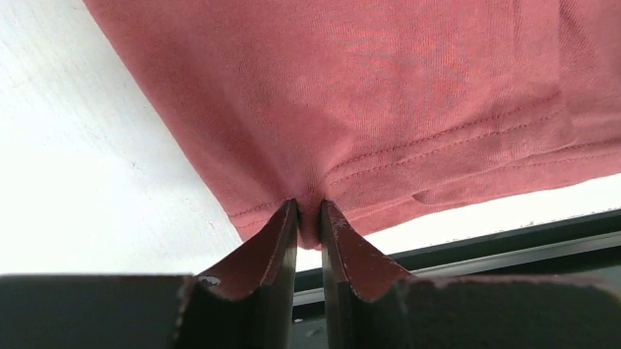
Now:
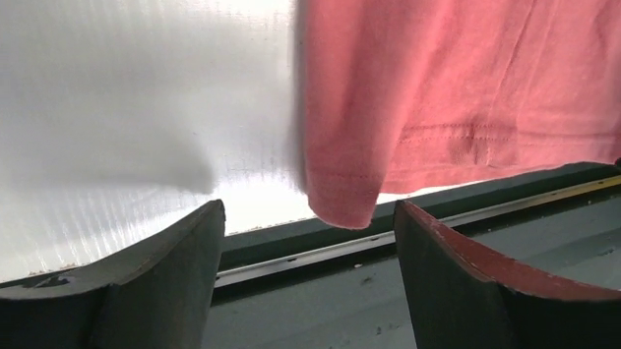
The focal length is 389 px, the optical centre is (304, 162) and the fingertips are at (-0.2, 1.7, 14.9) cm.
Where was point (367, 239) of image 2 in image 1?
[308, 292]
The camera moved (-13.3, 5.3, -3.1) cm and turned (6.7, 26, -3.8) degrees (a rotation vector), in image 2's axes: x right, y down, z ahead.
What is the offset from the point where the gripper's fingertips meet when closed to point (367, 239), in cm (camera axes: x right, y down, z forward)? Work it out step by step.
Match in image 1: (308, 292)
Lens distortion: small
With the camera's turn undone = (308, 292) rotated by (-6.7, -26, 3.8) degrees = (102, 358)
Shift in x = 102 − 367 = -265 px
Pixels from centre = 102 − 304 = -202 px
Depth = (focal length × move right − pixels from centre × move ahead) / shift = (389 × (-13.3) − (-202) × (-3.1)) / (-265) = (-5173.7 − 626.2) / (-265) = -5799.9 / (-265) = 21.9 cm
Right of the camera = (x − centre x) × depth / focal length = (367 − 304) × 21.9 / 389 = 3.5 cm
Down from the camera = (y − centre y) × depth / focal length = (239 − 162) × 21.9 / 389 = 4.3 cm
From the fingertips = (right, down, depth) − fingertips = (3.5, 4.3, 21.9) − (-0.2, 1.7, 14.9) = (3.7, 2.6, 7.0) cm
Between the fingers? no
